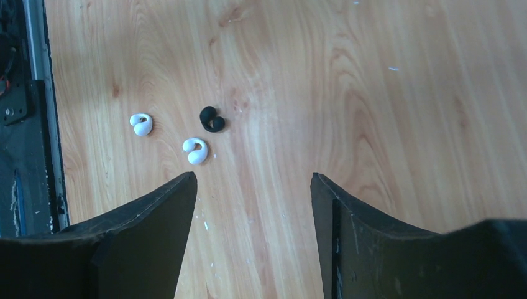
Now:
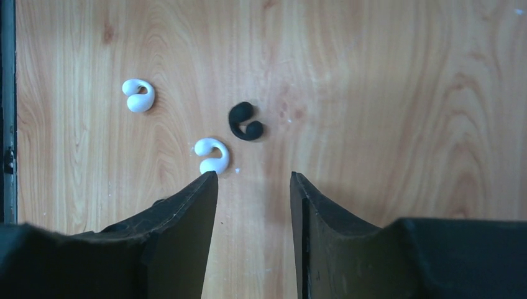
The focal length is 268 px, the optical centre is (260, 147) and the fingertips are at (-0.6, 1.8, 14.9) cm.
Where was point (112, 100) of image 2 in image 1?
[125, 134]
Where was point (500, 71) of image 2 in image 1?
[357, 40]
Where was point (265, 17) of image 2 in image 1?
[211, 50]
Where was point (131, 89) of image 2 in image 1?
[135, 121]
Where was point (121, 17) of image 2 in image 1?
[123, 77]
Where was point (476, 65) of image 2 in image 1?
[343, 39]
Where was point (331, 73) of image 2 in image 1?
[259, 72]
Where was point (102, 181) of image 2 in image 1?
[127, 193]
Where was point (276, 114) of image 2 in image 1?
[231, 109]
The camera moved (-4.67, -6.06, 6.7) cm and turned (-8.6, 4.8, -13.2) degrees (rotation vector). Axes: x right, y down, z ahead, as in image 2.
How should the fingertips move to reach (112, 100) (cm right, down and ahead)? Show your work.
In image 1: (125, 134)
Lens distortion: small
With the camera's turn undone = (125, 134) rotated by (8.6, -4.8, 13.2) degrees = (103, 56)
Shift in y = 56 - 100 = -44 px
Pixels from centre = 56 - 147 = -91 px
Depth = (focal length × move down - pixels from centre × move ahead) / shift = (268 × (-6.06) - (-91) × 6.7) / (-44) = (-1624.08 - (-609.7)) / (-44) = -1014.38 / (-44) = 23.1 cm
Right of the camera = (x - centre x) × depth / focal length = (112 - 260) × 23.1 / 268 = -12.8 cm
Down from the camera = (y - centre y) × depth / focal length = (100 - 147) × 23.1 / 268 = -4.1 cm
Offset = (right, down, depth) - fingertips = (-12.8, -4.1, 23.1) - (-0.6, 1.8, 14.9) = (-12.2, -5.9, 8.2) cm
Is that point where the fingertips would close? no
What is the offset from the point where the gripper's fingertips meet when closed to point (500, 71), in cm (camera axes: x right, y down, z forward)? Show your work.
In image 1: (357, 40)
Lens distortion: small
With the camera's turn undone = (357, 40) rotated by (8.6, -4.8, 13.2) degrees = (365, 19)
Shift in x = 365 - 500 = -135 px
Pixels from centre = 365 - 260 = 105 px
Depth = (focal length × move right - pixels from centre × move ahead) / shift = (268 × (-4.67) - 105 × 6.7) / (-135) = (-1251.56 - 703.5) / (-135) = -1955.06 / (-135) = 14.5 cm
Right of the camera ≈ 13.2 cm
Down from the camera ≈ -4.1 cm
Offset = (right, down, depth) - fingertips = (13.2, -4.1, 14.5) - (-0.6, 1.8, 14.9) = (13.8, -5.9, -0.4) cm
Is that point where the fingertips would close? no
